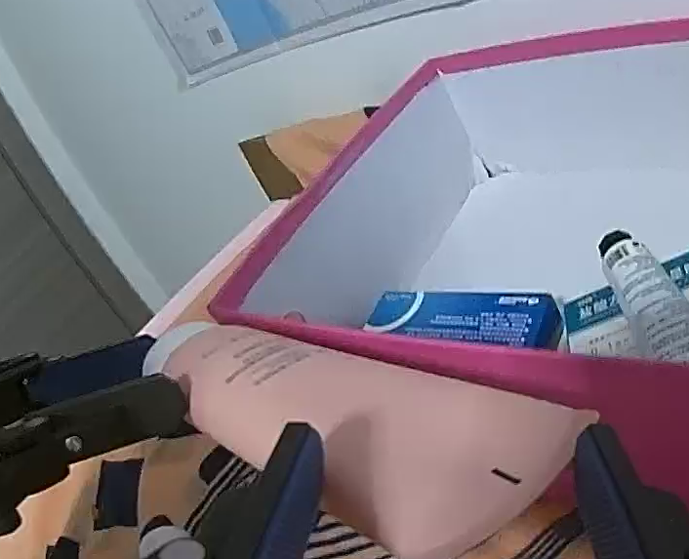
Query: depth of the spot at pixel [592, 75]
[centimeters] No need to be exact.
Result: 33 centimeters
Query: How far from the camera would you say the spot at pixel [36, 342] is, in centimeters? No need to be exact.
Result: 133 centimeters
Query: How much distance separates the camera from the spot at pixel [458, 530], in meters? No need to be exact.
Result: 0.12 meters
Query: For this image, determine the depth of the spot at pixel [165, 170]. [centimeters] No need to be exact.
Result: 101 centimeters
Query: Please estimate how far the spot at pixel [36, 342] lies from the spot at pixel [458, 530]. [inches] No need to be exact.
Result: 57 inches
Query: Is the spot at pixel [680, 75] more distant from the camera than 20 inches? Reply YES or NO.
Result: NO
